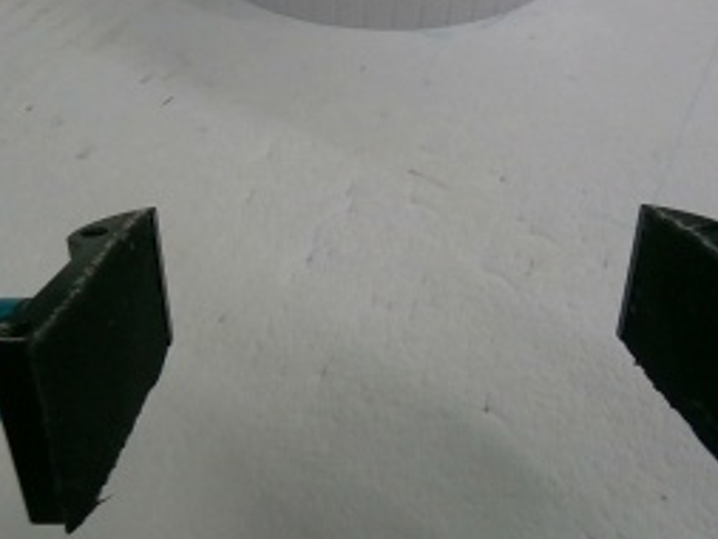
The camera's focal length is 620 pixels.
camera-to-point at [344, 123] distance - 193mm
the point at [637, 199] range from camera - 176mm
lens-to-point at [83, 43] distance - 215mm
nearer item, the point at [466, 253] vs the point at [600, 134] - the point at [466, 253]
true distance the point at [344, 123] to the point at [478, 49] - 61mm
the point at [29, 154] depth estimate - 182mm
the point at [478, 49] camera distance - 218mm
